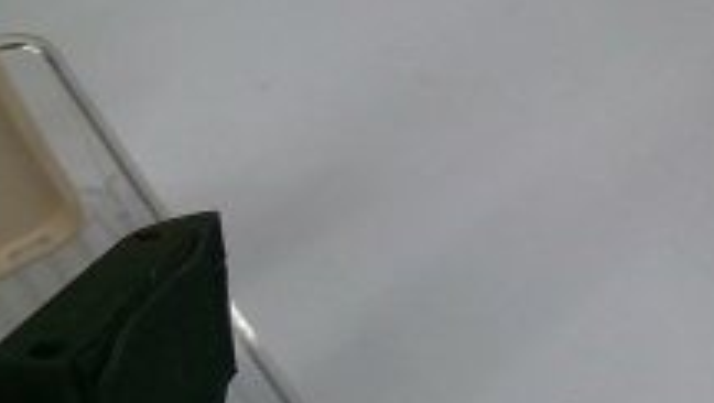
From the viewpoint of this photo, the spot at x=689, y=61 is 0.310 m away.
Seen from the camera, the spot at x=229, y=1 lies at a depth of 0.306 m.
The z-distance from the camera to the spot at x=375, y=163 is 0.274 m.
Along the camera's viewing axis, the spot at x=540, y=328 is 0.245 m out.
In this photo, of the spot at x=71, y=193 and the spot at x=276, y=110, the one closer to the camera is the spot at x=71, y=193.
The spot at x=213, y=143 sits 0.274 m from the camera.
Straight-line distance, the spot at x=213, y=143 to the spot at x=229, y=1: 0.068 m.
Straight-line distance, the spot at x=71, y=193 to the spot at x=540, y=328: 0.160 m.
